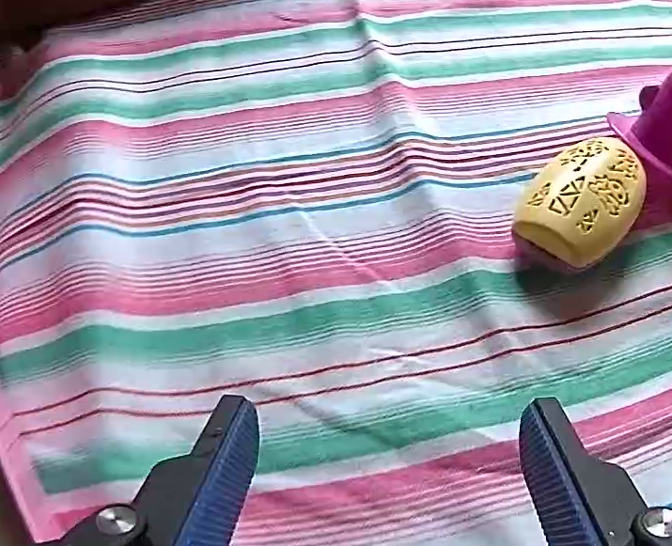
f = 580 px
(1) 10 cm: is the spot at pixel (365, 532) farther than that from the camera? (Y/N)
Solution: Y
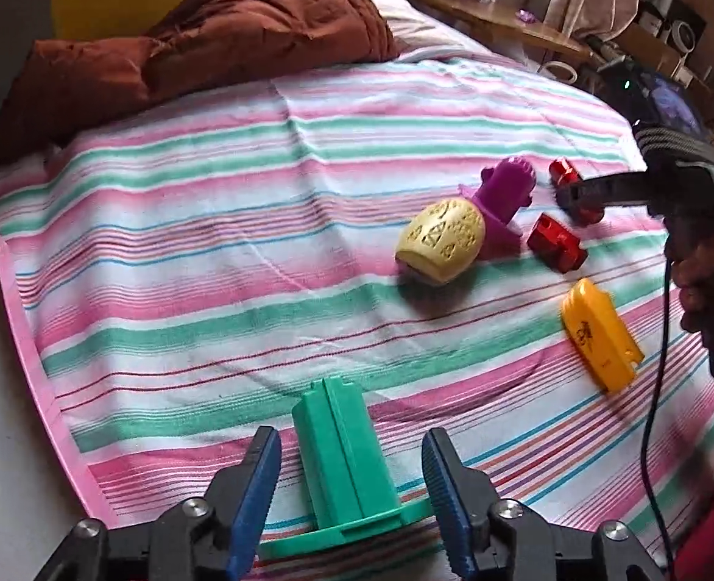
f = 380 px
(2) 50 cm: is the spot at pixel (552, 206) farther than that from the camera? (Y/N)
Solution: N
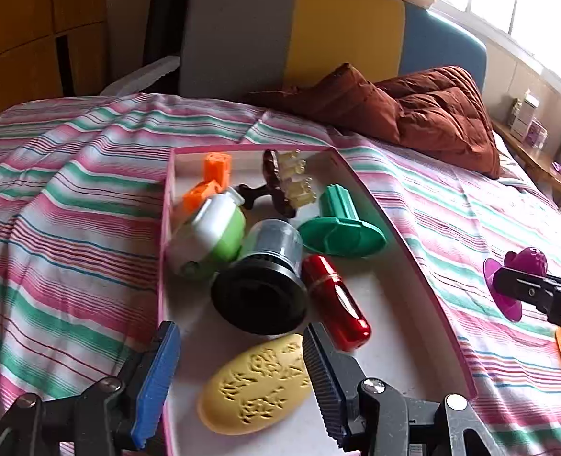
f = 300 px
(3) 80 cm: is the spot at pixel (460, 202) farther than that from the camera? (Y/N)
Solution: N
